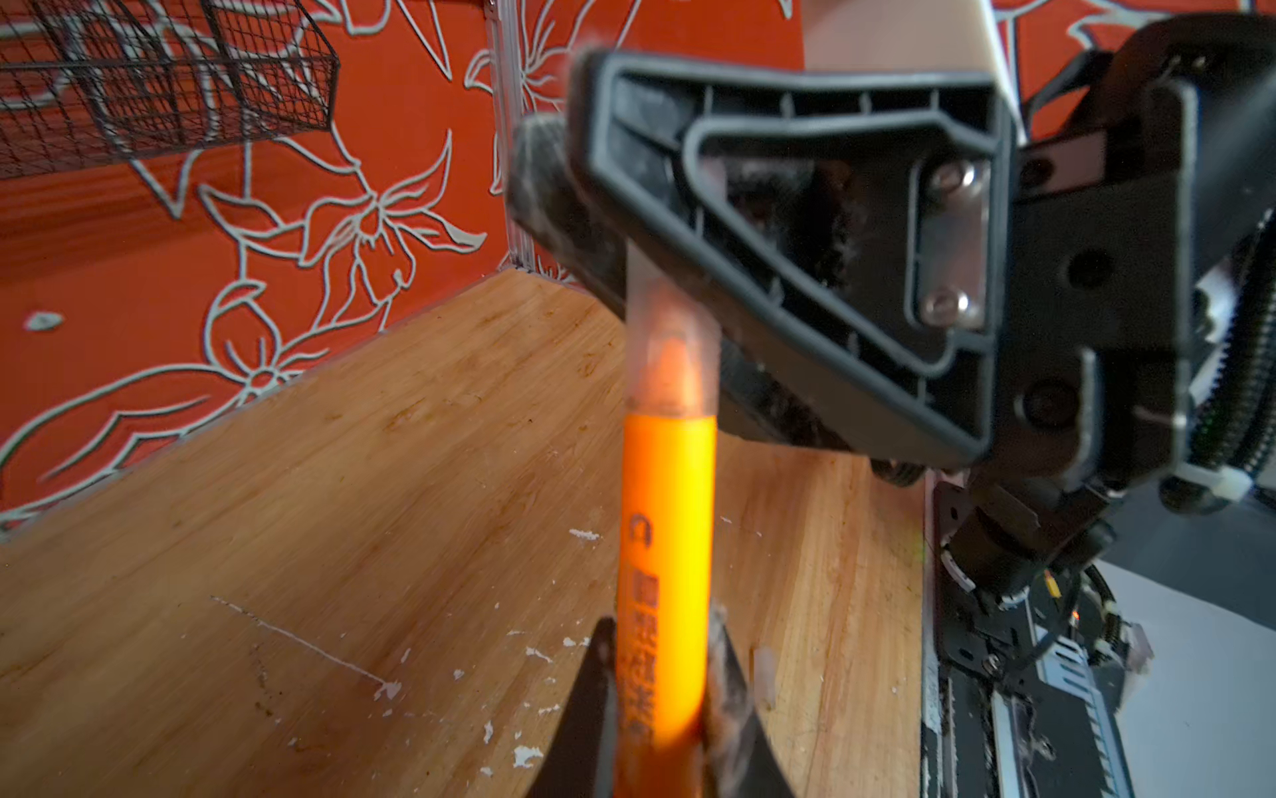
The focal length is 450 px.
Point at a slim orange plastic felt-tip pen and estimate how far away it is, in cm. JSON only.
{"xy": [670, 328], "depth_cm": 6.5}
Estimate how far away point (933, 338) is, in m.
0.075
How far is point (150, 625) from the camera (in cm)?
33.4
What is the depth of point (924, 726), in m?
0.327
